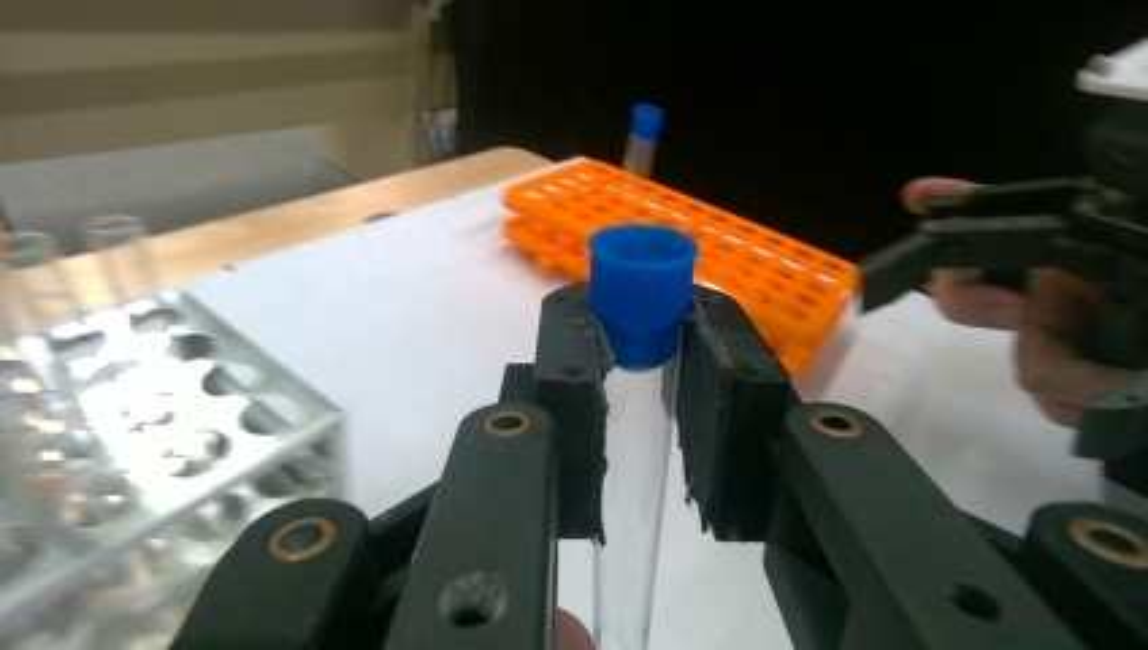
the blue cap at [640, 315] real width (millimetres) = 17
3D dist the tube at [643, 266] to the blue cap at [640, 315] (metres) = 0.008
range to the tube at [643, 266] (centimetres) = 9.2
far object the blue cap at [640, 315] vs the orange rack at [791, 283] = orange rack
